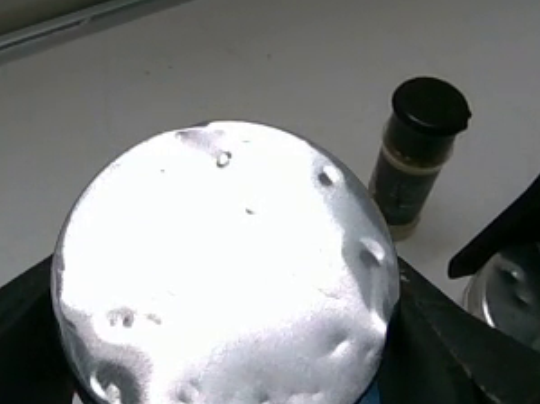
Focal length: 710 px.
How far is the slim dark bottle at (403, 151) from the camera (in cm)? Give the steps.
Actual span ≈ 3.5 cm
Edges: (381, 140), (439, 169)
Apparent span = sqrt((439 - 381)^2 + (169 - 140)^2) = 65 px
Depth = focal length * actual span / apparent span = 710 * 3.5 / 65 = 38.2 cm
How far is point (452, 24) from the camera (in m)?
0.575
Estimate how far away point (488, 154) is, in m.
0.492
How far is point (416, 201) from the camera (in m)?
0.414
